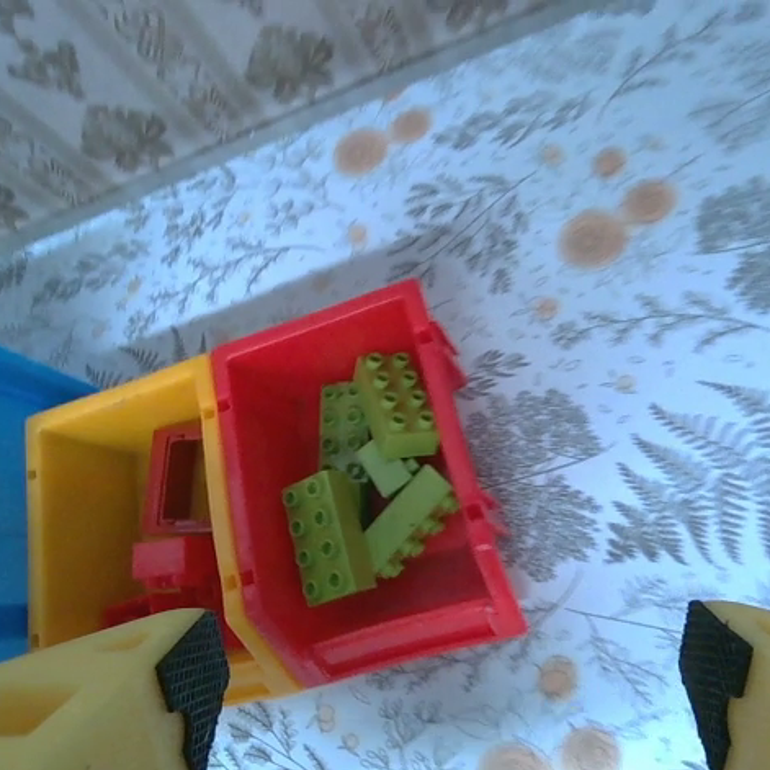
(1) Say someone nudges the yellow bin at column 80, row 491 straight away from the middle of the picture. Would it slide right or left?
a: left
b: right
Solution: a
(2) If the yellow bin at column 80, row 491 were pushed directly away from the centre of the photo, which way would it move in the image, right or left?
a: right
b: left
Solution: b
